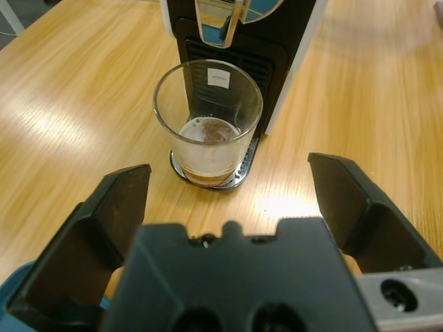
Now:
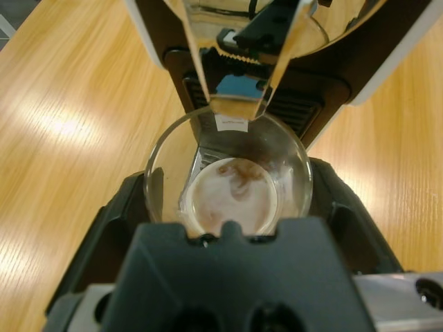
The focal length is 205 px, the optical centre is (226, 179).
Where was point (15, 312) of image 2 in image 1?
[4, 237]
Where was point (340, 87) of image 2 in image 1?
[282, 52]
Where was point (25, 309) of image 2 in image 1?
[15, 234]
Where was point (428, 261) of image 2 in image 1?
hidden
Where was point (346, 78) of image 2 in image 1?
[285, 45]
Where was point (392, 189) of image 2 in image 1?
hidden
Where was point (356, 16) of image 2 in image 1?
out of view
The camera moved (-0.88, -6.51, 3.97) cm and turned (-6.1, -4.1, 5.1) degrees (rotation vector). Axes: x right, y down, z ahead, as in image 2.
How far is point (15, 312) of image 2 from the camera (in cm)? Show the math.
Match in image 1: (4, 237)
Lens distortion: too large to triangulate
Estimated depth ~ 17.0 cm
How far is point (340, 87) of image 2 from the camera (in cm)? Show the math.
Match in image 1: (282, 52)
Lens distortion: small
Without the rotation = (282, 52) rotated by (6.1, 4.1, -5.1) degrees = (289, 10)
Shift in y = 10 - 87 = -77 px
Pixels from centre = 10 - 179 = -169 px
Depth = (focal length * move down - pixels from centre * move ahead) / shift = (205 * (-6.51) - (-169) * 3.97) / (-77) = (-1334.55 - (-670.93)) / (-77) = -663.62 / (-77) = 8.6 cm
